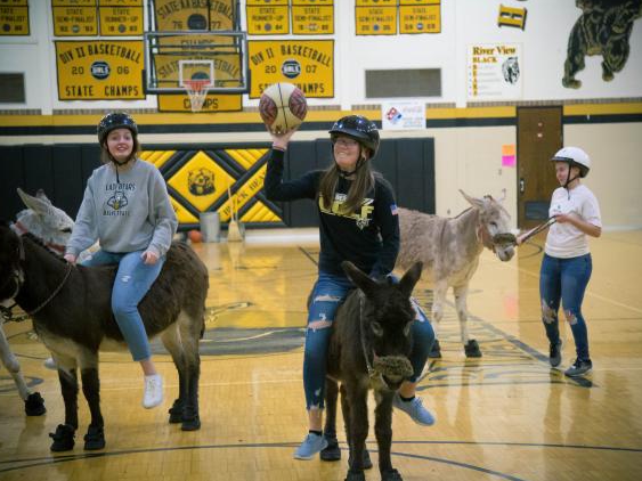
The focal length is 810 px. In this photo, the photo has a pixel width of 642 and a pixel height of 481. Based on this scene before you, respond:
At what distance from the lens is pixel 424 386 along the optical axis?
6025 millimetres

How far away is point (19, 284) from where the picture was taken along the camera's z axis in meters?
4.52

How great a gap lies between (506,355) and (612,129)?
12.5m

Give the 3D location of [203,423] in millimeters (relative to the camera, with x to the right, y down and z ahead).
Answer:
(-760, 1185, 5260)

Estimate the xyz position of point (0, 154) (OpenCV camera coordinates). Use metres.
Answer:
(-6.73, -1.81, 17.16)

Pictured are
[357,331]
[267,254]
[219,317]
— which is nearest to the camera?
[357,331]

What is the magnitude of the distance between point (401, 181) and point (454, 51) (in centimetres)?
308

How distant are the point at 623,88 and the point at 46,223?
14939 mm

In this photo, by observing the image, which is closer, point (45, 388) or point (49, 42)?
point (45, 388)

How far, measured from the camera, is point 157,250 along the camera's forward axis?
4.82 meters

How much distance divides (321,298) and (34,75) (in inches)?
586

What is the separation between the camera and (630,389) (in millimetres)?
5839

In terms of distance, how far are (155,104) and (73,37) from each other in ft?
7.15

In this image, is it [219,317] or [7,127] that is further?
[7,127]

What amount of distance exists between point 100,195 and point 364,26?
44.6ft

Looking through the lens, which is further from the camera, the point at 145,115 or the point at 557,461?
the point at 145,115

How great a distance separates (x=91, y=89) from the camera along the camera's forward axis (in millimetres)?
17336

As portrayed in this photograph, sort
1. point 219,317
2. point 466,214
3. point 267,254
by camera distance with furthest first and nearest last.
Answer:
1. point 267,254
2. point 219,317
3. point 466,214

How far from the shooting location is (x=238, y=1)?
17.0 meters

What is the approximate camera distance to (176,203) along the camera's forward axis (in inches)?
697

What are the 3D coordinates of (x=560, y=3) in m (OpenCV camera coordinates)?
(5.23, -5.17, 17.56)

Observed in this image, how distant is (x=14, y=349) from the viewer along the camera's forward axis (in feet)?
25.1

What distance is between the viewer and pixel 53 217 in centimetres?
625
